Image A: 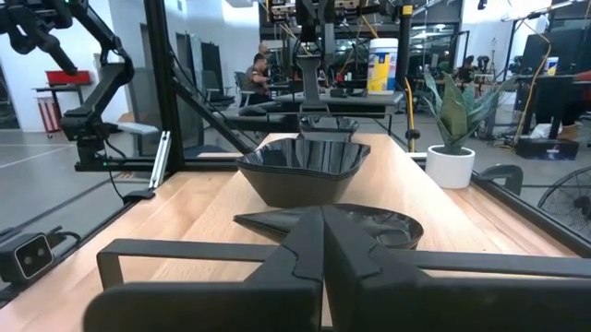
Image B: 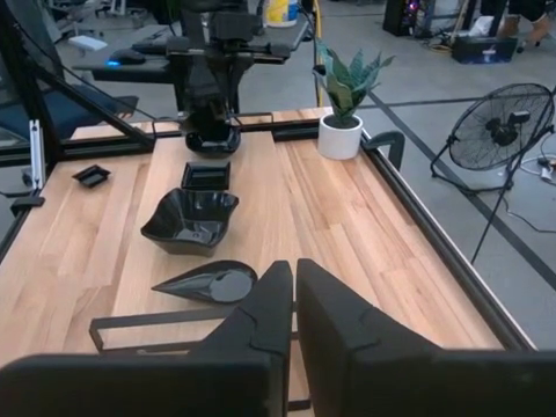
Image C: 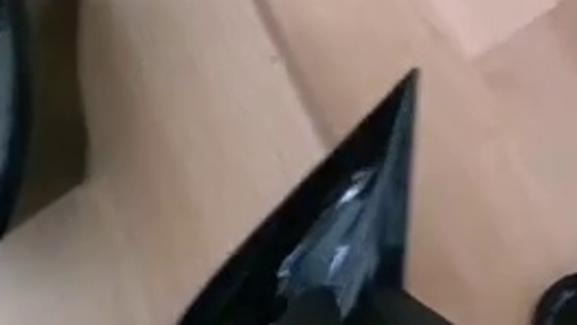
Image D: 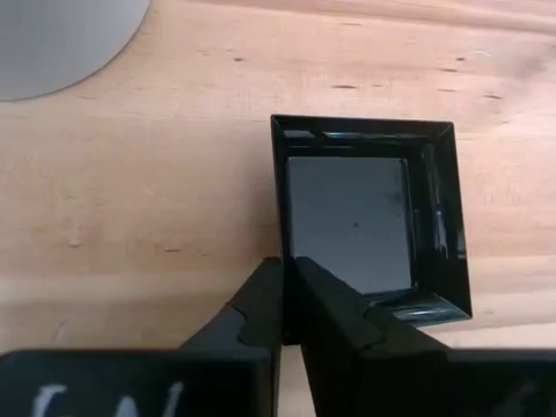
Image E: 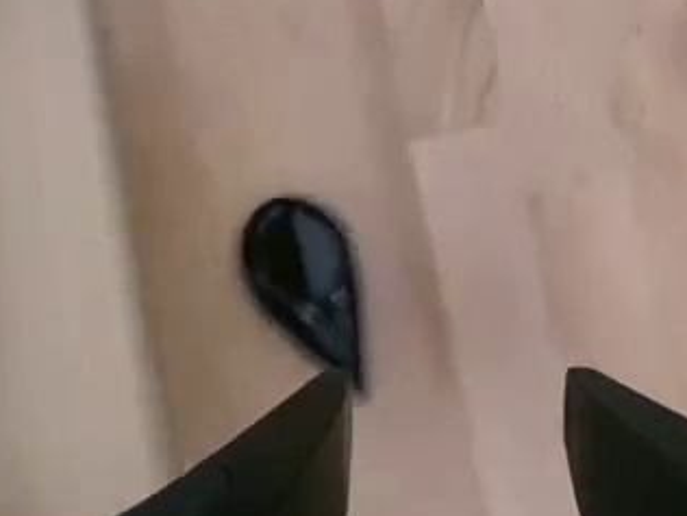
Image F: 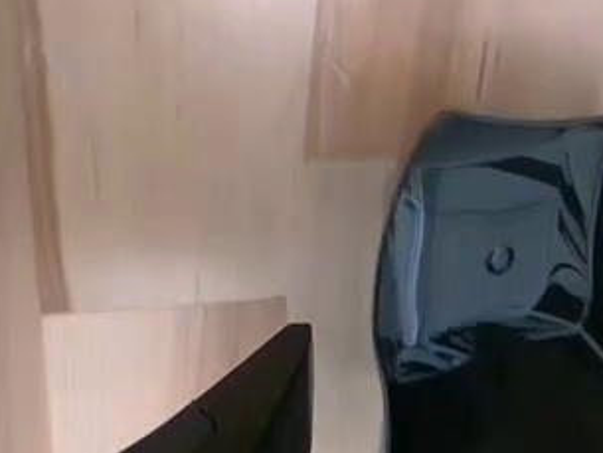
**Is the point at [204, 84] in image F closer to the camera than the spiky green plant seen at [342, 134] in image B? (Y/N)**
Y

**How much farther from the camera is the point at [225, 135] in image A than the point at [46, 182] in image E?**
568 mm

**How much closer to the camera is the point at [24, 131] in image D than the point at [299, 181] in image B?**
692 mm

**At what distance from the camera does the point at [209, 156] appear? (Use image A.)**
About 867 mm

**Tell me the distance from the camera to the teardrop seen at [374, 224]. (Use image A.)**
About 163 mm

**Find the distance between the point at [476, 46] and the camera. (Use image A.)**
About 4382 mm

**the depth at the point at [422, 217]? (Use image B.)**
About 685 mm

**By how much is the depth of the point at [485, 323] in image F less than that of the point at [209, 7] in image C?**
51 mm

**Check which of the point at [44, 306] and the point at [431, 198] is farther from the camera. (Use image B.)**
The point at [431, 198]

